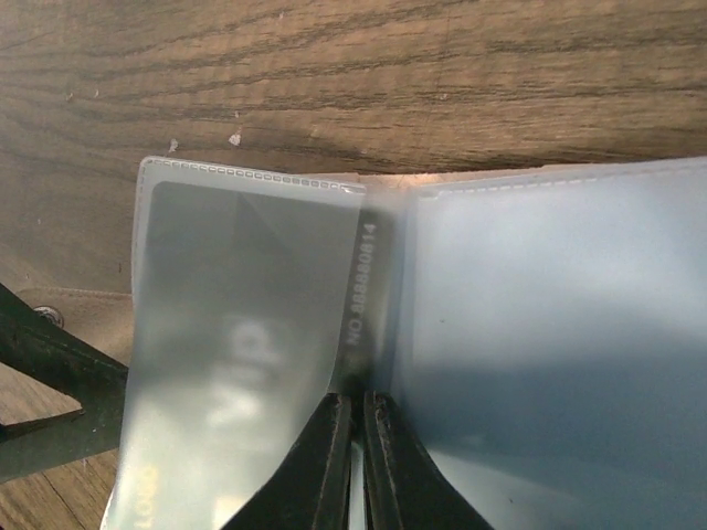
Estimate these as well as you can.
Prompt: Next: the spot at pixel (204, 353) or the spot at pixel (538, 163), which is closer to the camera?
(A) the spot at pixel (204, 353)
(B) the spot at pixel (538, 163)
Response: (B)

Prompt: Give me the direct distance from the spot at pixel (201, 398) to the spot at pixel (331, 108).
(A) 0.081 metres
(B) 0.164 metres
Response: (A)

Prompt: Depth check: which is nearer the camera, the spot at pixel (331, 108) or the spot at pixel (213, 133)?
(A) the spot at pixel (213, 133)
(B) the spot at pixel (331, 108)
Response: (B)

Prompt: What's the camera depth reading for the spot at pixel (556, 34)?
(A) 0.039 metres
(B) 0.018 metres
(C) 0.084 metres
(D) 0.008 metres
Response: (C)

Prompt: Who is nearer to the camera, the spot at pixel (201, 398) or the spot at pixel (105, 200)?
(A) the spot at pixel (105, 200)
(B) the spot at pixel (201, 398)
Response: (B)

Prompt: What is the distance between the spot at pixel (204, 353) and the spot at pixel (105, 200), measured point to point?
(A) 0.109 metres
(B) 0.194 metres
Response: (A)

